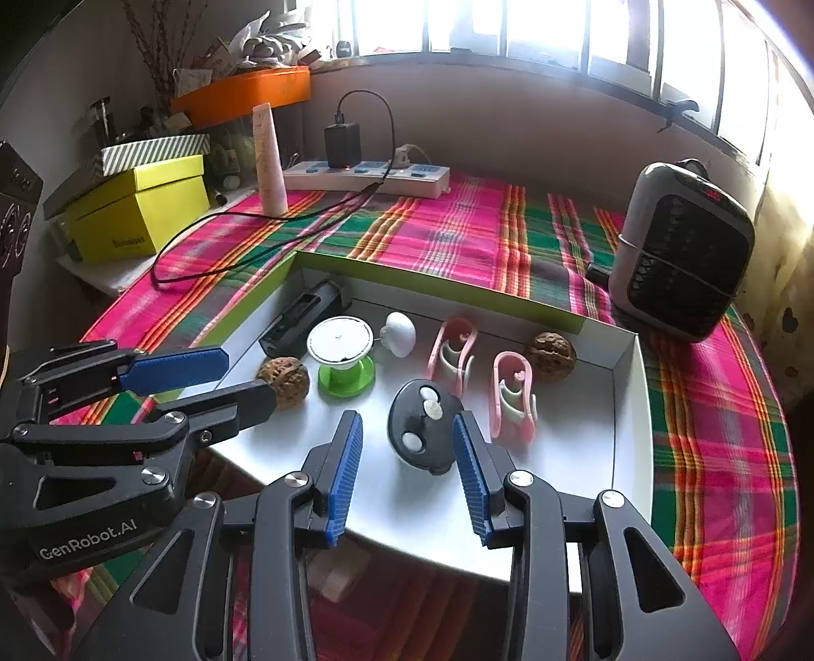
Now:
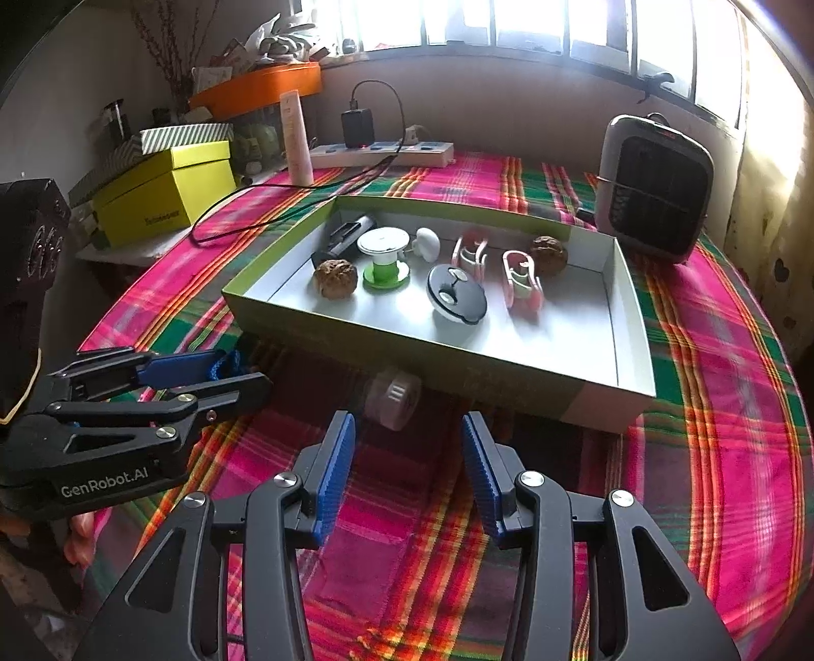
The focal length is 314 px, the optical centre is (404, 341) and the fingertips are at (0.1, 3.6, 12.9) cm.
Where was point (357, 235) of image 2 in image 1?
[314, 316]
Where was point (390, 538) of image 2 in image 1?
out of view
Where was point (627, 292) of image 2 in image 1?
[639, 406]
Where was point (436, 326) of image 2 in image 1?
[399, 466]
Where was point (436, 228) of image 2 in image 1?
[415, 304]
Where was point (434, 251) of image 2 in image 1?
[407, 346]
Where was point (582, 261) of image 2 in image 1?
[592, 356]
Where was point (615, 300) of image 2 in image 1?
[624, 419]
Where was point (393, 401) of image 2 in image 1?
[335, 585]
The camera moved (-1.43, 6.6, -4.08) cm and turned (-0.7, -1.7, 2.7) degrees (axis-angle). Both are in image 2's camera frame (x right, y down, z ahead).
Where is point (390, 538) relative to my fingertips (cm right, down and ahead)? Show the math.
In image 1: out of view, so can't triangulate
Depth ~ 11.0 cm
Right of the camera ~ -0.6 cm
Down from the camera ~ 8.1 cm
From the fingertips = (right, down, depth) - fingertips = (-0.6, 8.1, 11.0) - (0.1, 3.6, 12.9) = (-0.7, 4.5, -1.9) cm
Would closing now pinch that exact spot? no
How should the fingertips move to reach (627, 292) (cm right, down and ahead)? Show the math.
In image 1: (639, 406)
Lens distortion: too large to triangulate
Depth ~ 15.8 cm
Right of the camera ~ 13.9 cm
Down from the camera ~ -3.0 cm
From the fingertips = (right, down, depth) - fingertips = (13.9, -3.0, 15.8) - (0.1, 3.6, 12.9) = (13.8, -6.6, 2.9) cm
Would closing now pinch that exact spot? no
